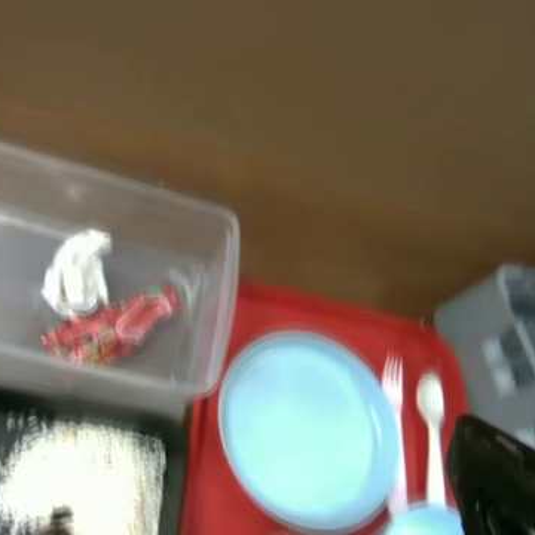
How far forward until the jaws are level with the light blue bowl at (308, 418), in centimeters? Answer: ~29.1 cm
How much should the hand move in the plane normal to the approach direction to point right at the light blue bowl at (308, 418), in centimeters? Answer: right: 8.8 cm, down: 26.9 cm
